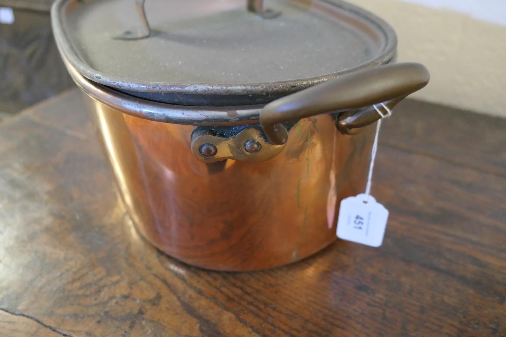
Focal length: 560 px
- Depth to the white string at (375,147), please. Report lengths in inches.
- The range from the camera to the white string at (375,147) is 19 in.
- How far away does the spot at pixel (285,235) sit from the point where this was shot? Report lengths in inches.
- The picture puts the spot at pixel (285,235) at a depth of 19 in.
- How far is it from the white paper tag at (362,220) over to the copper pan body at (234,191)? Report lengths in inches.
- The distance separating the white paper tag at (362,220) and the copper pan body at (234,191) is roughly 5 in.
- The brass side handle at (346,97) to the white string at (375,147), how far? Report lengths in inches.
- The real-world distance between the brass side handle at (346,97) and the white string at (375,147) is approximately 5 in.
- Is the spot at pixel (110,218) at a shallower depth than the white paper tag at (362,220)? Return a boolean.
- false
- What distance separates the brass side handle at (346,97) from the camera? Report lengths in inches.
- The brass side handle at (346,97) is at a depth of 14 in.
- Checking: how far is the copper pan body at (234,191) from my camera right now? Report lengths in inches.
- The camera's distance to the copper pan body at (234,191) comes out to 17 in.
